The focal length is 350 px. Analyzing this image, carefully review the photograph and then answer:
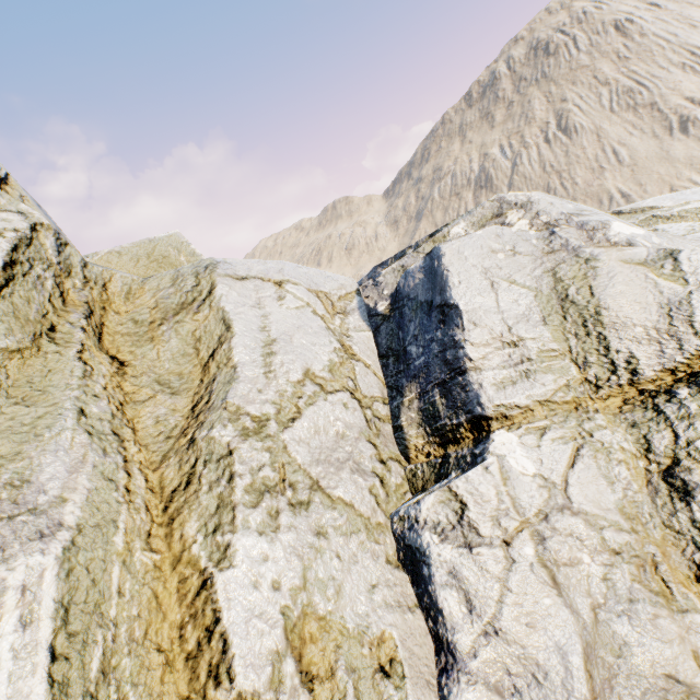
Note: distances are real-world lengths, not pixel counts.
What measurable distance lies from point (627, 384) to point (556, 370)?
72cm

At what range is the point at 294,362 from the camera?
16.6ft

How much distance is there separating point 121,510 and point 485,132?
88.2 metres

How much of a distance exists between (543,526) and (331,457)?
7.65 feet

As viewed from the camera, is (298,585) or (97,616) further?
(298,585)

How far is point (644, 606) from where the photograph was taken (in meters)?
2.97

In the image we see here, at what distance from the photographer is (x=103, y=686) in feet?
7.16

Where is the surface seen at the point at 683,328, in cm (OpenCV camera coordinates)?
(372, -24, 390)

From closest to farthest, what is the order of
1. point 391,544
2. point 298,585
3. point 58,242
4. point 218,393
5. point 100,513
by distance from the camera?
1. point 100,513
2. point 298,585
3. point 391,544
4. point 218,393
5. point 58,242

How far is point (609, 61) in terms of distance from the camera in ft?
187

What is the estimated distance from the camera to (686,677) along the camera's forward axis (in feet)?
8.84

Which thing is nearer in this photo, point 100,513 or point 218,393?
point 100,513

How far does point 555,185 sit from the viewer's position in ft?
171

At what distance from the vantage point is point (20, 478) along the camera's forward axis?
270 cm

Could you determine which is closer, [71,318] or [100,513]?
[100,513]

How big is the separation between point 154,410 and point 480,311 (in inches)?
173

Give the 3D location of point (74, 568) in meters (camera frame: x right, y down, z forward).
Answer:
(-1.86, 1.48, 2.37)

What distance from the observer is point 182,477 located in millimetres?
3508

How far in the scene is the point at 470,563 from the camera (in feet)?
11.0

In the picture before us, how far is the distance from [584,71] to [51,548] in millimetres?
85230

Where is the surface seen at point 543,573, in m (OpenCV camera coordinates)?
(1.74, 2.01, 3.15)

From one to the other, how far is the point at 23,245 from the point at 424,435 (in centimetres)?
554

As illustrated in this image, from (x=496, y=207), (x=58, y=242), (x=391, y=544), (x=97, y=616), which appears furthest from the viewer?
(x=496, y=207)
